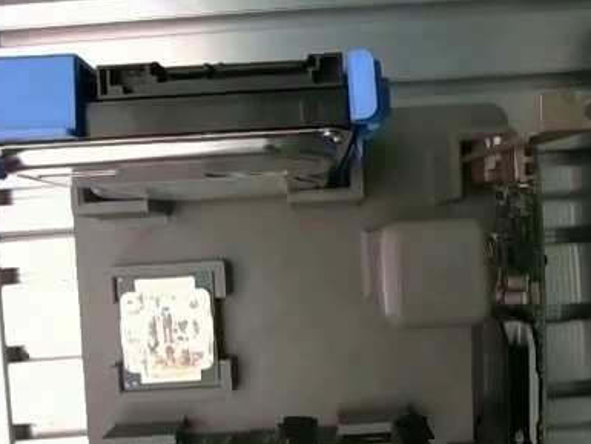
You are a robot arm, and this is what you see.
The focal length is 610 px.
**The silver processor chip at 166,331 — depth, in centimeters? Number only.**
27.5

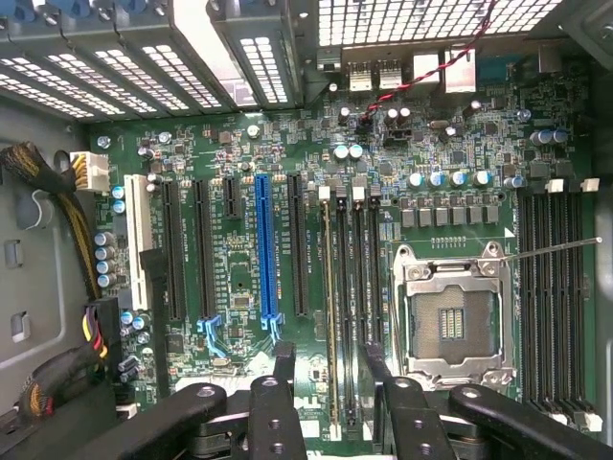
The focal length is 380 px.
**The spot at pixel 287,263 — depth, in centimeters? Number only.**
24.3

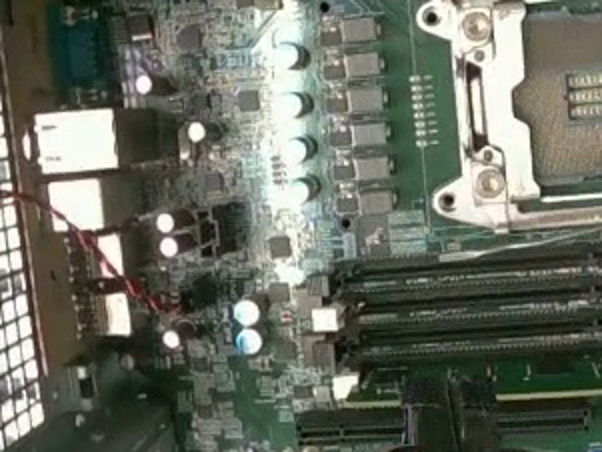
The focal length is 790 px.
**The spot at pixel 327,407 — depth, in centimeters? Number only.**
25.5

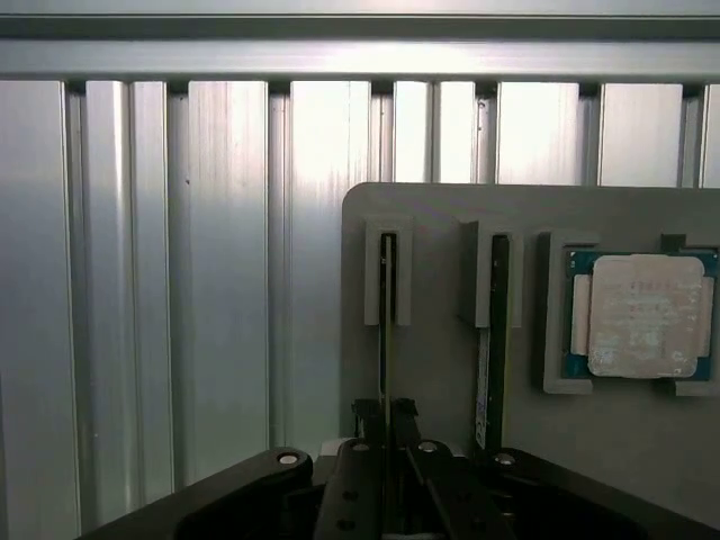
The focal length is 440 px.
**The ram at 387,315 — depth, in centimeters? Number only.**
13.7

